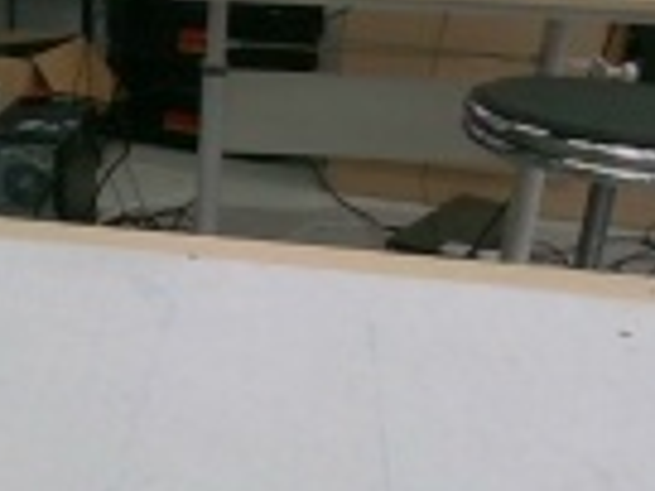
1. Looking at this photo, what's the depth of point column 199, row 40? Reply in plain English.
Relative to the camera, point column 199, row 40 sits at a depth of 285.5 cm.
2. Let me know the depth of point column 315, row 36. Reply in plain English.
In this image, the depth of point column 315, row 36 is roughly 273.6 cm.
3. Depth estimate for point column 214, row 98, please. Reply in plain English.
In camera coordinates, point column 214, row 98 has a depth of 183.5 cm.
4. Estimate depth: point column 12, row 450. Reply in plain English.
The depth at point column 12, row 450 is 27.5 cm.
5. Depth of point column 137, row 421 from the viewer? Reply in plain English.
Point column 137, row 421 sits 29.7 cm from the camera.
